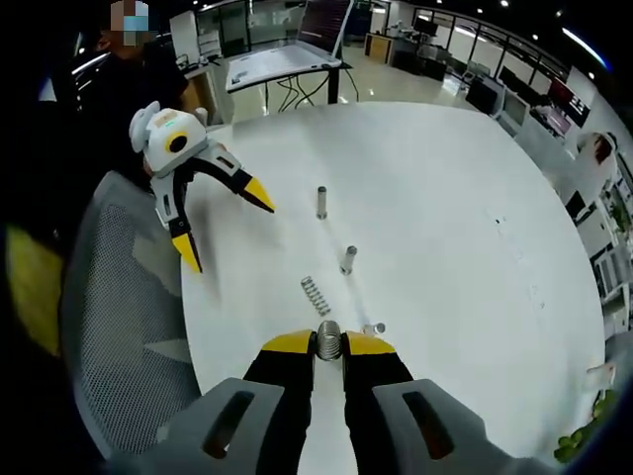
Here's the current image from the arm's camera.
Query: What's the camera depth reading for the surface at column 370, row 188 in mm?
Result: ~348 mm.
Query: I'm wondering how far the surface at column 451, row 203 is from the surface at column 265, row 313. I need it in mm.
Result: ~366 mm.
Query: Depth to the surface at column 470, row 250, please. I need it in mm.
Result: ~293 mm.
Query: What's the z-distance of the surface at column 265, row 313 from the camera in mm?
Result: ~245 mm.
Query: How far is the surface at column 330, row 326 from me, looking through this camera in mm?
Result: ~125 mm.
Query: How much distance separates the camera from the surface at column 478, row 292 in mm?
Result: ~258 mm.
